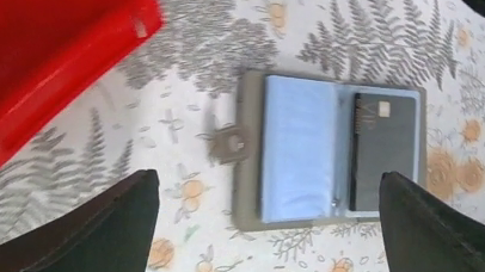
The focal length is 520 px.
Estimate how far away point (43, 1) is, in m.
0.277
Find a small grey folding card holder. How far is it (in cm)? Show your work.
Pixel: (321, 134)
Edges: (318, 79), (318, 223)
Size in the image = 223 - 79 = 144 px
Actual size ≈ 9.9 cm
Distance from the camera = focal length × actual size / size in the image = 520 × 9.9 / 144 = 35.8 cm
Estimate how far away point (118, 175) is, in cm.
30.0
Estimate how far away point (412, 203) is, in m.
0.118
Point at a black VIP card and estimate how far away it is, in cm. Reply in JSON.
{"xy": [385, 140], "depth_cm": 37.8}
